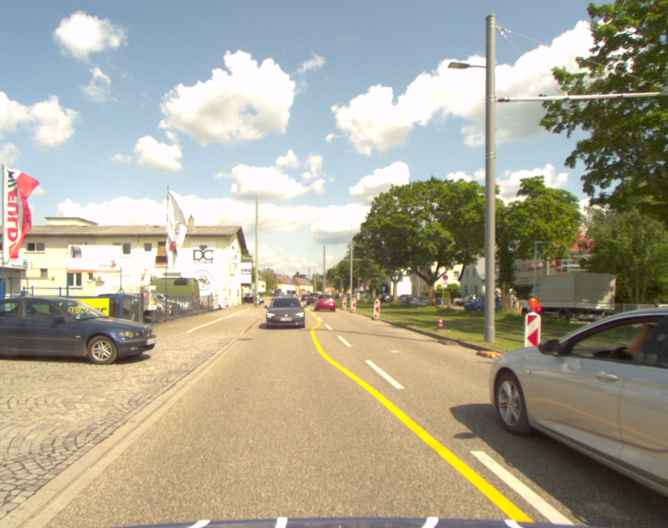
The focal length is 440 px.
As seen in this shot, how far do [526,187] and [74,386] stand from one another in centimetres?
3069

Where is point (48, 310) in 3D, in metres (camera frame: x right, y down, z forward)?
(-6.14, 0.99, 8.80)

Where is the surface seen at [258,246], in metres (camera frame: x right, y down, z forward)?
(-8.76, -1.89, 49.18)

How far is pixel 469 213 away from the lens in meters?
32.1

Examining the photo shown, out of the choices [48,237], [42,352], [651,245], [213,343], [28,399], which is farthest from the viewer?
[48,237]

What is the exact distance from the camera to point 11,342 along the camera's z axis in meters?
8.48

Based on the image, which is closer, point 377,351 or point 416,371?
point 416,371

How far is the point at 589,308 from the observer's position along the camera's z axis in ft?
82.6

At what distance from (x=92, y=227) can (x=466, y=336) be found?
139 feet

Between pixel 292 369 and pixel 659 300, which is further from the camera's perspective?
pixel 659 300

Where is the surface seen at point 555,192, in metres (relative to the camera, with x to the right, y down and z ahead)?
(13.89, -4.42, 30.87)

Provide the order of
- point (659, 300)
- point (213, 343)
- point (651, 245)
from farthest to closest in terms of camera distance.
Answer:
point (659, 300) > point (651, 245) > point (213, 343)

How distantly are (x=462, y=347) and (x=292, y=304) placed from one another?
391 inches

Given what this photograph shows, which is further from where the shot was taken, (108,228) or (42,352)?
(108,228)

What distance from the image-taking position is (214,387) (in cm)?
774

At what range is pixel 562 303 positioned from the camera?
26.4m

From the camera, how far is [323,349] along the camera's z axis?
13171 millimetres

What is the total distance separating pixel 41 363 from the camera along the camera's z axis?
9126 mm

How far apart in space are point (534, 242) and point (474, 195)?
22.8 ft

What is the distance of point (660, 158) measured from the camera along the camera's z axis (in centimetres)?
1954

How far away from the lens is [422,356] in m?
12.2

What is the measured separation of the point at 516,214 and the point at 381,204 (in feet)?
70.0

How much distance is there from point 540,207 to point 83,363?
1126 inches
